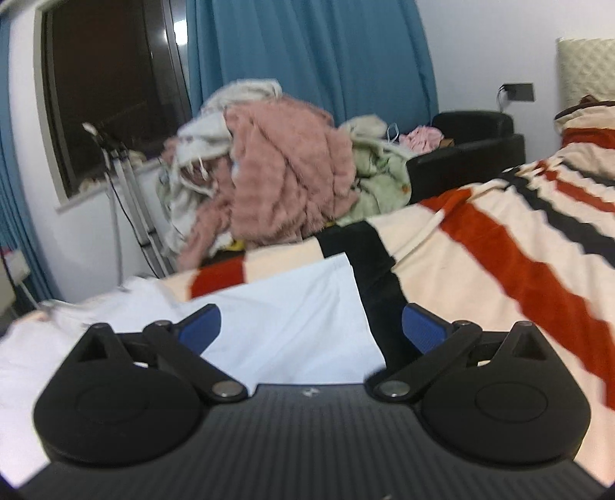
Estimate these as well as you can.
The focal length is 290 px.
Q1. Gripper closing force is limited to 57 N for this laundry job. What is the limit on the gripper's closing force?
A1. 57 N

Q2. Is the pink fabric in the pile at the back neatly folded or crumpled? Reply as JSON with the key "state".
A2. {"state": "crumpled"}

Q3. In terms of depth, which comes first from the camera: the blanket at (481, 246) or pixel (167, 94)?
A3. The blanket at (481, 246) sits closer.

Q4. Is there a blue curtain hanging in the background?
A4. Yes, there is.

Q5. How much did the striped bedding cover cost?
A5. The photo can't show what the striped cover cost.

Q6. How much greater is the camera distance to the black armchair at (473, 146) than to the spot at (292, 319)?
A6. Depth difference is 23.0 inches.

